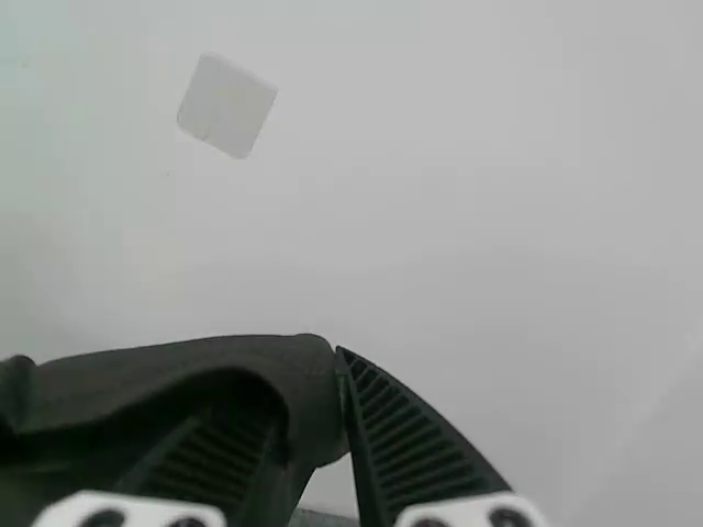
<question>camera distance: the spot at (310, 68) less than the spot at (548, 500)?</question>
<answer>Yes</answer>
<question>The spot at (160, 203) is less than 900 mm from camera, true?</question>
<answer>Yes</answer>
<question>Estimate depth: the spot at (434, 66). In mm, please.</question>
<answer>About 361 mm</answer>
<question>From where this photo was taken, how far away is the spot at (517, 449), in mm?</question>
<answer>About 543 mm</answer>
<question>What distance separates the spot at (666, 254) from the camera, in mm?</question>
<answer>About 446 mm</answer>
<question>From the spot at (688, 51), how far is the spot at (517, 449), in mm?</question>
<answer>About 409 mm</answer>
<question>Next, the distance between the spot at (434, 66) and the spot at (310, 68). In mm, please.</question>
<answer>About 90 mm</answer>
